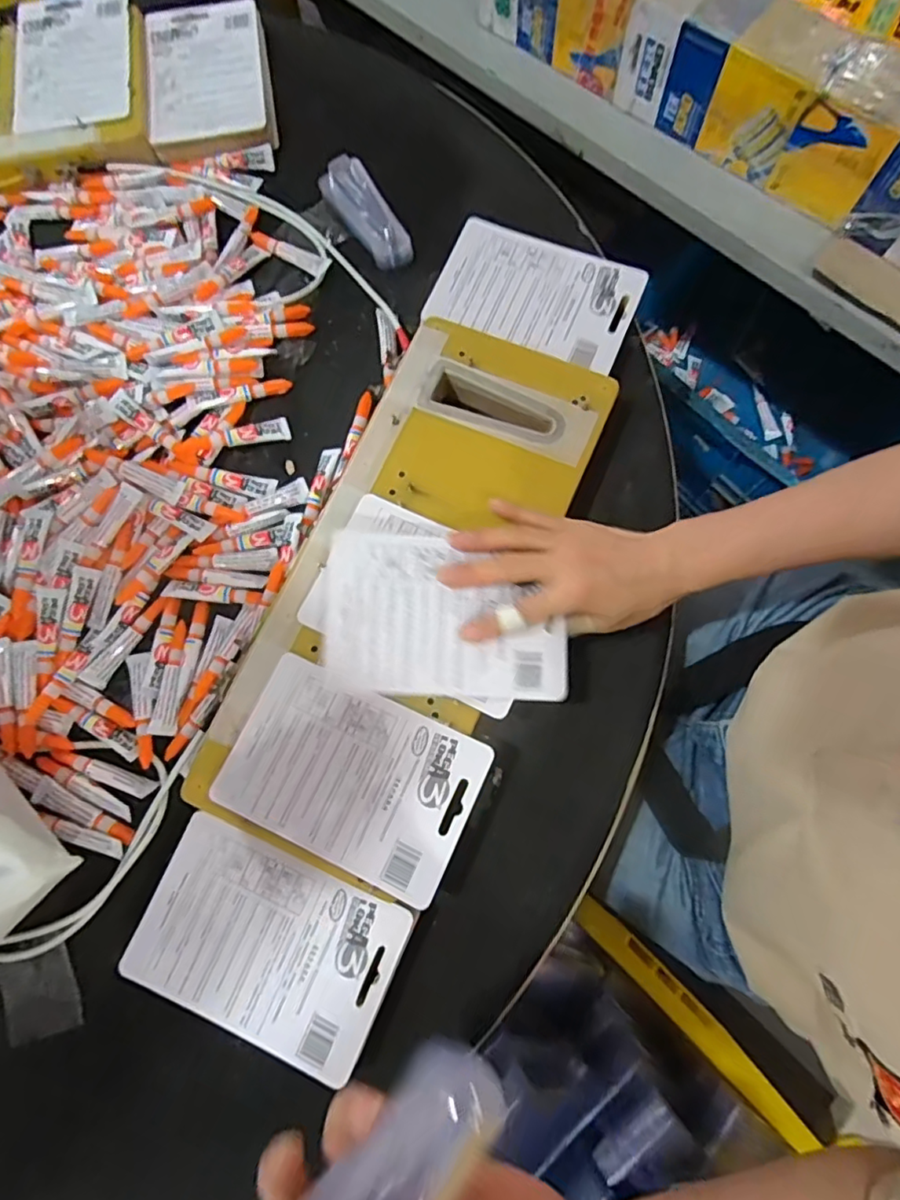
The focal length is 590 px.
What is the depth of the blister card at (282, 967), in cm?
38.8
